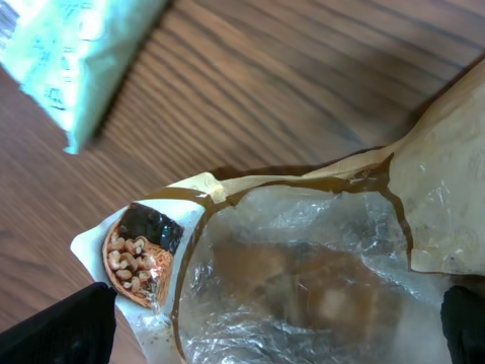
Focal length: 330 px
What side-to-side motion aligns the claw with the teal packet?
Answer:
8.7 cm left.
In gripper-forward terms, how far away is the teal packet from the tips?
Answer:
6.5 cm.
In the end effector's frame, where vertically is the teal packet compared with the gripper's line of pointing?
Answer:
6.7 cm up.
